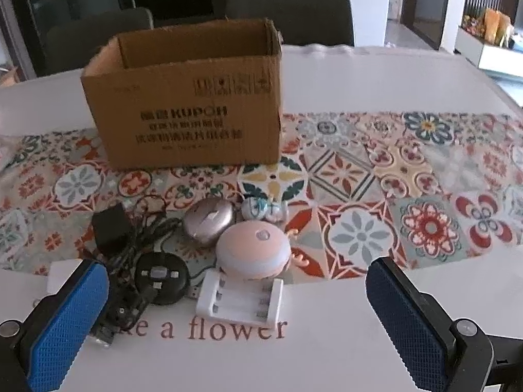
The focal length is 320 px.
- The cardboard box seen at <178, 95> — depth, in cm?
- Estimated at 33.4 cm.
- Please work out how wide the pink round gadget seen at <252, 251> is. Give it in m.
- Around 0.070 m across.
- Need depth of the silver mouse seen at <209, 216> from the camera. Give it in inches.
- About 12.7 in.
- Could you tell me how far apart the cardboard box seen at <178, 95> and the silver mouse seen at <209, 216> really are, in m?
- My estimate is 0.134 m.
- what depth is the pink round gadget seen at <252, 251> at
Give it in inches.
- It's 11.1 in away.
